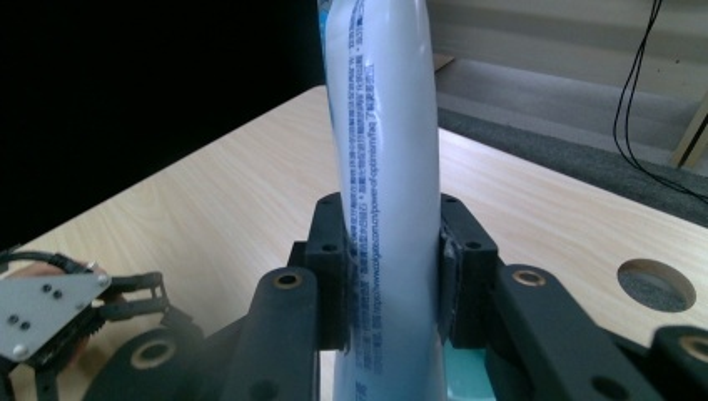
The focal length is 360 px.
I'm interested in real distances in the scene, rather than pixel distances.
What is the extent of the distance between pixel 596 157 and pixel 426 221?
1601 mm

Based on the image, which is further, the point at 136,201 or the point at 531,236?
the point at 136,201

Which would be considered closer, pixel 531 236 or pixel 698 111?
pixel 531 236

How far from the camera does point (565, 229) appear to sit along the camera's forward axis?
343 mm

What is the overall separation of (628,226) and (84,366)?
514 millimetres

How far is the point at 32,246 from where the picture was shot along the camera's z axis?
1.544 feet

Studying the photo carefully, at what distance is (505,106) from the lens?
5.603ft

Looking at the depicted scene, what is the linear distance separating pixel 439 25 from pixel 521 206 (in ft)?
4.717

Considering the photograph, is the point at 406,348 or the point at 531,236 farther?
the point at 531,236

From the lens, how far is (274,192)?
459mm

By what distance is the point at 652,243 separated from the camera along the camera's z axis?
12.44 inches

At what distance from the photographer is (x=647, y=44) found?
3.636 ft

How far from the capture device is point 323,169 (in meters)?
0.476

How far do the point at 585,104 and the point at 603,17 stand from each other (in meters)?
0.420

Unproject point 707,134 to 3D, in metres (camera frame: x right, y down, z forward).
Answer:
(1.131, -0.209, 1.155)

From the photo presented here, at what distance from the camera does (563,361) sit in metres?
0.050

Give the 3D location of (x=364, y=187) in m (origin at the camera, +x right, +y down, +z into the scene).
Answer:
(0.003, -0.003, 0.084)

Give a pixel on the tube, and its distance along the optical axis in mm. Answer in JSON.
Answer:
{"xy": [388, 167], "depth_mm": 82}
